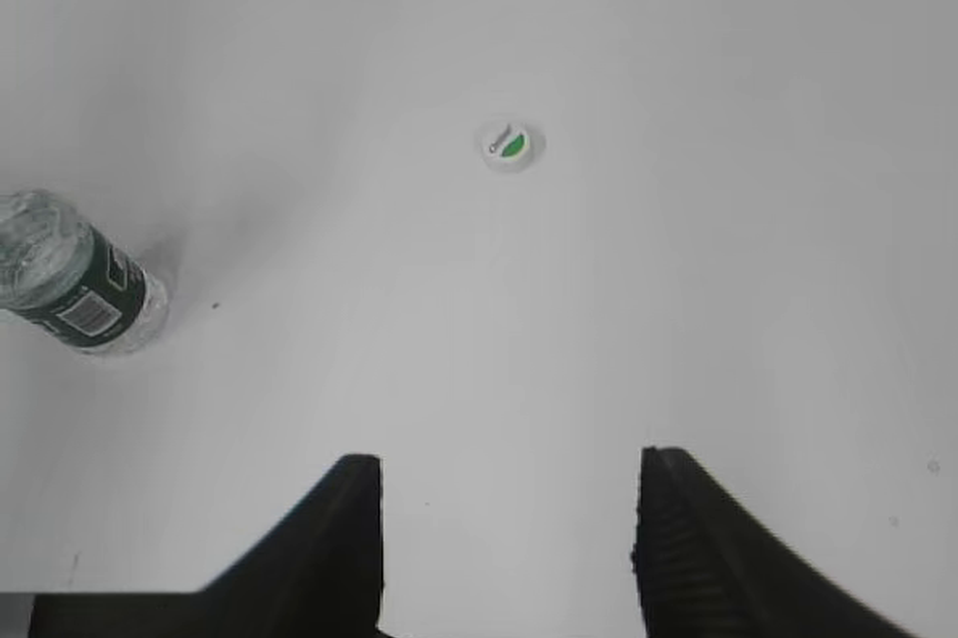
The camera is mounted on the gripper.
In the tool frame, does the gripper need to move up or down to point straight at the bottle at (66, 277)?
Down.

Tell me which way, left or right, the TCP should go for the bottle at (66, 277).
Left.

